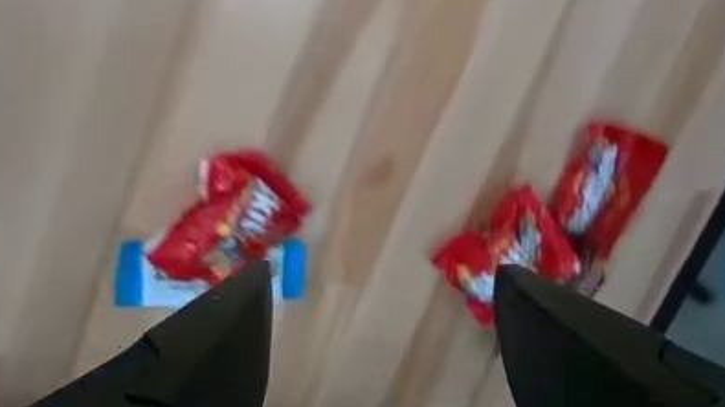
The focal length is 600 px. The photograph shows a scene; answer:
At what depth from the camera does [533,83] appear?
33.7 centimetres

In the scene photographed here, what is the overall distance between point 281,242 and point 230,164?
52mm

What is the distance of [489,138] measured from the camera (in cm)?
34.0

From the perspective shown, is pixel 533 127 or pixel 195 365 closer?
pixel 195 365

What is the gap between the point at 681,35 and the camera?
0.36 metres

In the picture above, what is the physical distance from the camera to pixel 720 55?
1.236 ft

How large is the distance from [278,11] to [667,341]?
0.24 metres

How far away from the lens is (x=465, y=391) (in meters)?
0.41

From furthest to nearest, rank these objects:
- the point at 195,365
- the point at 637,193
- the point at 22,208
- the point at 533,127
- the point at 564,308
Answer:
the point at 637,193 → the point at 533,127 → the point at 22,208 → the point at 564,308 → the point at 195,365

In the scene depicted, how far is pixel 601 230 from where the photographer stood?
385mm

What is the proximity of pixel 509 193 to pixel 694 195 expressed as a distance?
0.510 feet

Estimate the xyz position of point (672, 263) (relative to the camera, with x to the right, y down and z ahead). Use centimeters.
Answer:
(21.8, 4.2, 43.1)

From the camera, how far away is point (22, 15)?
9.36 inches

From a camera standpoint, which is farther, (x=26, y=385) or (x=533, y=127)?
(x=533, y=127)

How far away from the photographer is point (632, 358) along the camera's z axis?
0.07 meters

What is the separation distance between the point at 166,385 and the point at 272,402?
31.2cm

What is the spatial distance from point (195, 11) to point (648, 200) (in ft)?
1.02

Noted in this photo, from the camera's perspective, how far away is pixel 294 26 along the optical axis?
0.28 meters

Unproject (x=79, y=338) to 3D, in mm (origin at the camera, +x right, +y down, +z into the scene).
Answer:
(-145, 69, 299)

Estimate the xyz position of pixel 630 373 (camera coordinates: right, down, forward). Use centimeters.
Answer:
(3.0, 1.9, 6.9)

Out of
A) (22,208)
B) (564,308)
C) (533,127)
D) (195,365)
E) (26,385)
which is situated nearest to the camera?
(195,365)

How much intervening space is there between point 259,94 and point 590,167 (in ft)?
0.66

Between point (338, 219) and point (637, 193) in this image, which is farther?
point (637, 193)
